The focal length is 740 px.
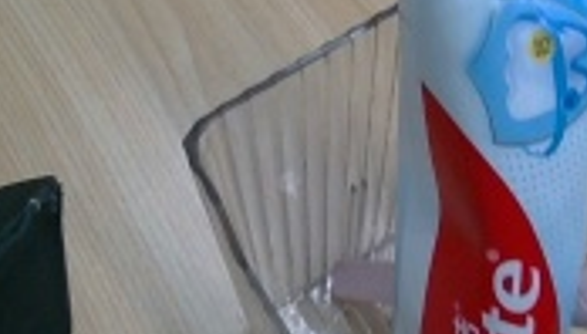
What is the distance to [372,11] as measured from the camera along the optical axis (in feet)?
0.970

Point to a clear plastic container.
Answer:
(261, 173)

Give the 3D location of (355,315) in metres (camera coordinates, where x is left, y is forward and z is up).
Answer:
(-0.020, 0.231, -0.047)

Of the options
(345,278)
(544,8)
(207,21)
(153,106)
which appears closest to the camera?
(544,8)

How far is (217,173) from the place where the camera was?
155mm

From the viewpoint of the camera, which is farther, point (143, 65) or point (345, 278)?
point (143, 65)

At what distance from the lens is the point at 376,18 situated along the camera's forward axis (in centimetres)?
15.1

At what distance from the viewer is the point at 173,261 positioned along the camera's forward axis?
0.794ft

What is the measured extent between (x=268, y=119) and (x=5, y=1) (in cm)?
19.5

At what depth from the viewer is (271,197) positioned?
17.8cm

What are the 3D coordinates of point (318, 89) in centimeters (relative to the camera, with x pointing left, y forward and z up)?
(-0.5, 15.6, 1.7)

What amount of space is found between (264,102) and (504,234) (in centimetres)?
5.3

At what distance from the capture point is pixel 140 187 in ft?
0.841

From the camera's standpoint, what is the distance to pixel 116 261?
0.795 ft

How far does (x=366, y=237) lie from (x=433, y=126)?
0.099 meters

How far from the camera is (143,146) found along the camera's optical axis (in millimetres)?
265

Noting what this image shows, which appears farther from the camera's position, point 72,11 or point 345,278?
point 72,11

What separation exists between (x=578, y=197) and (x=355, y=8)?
175 mm
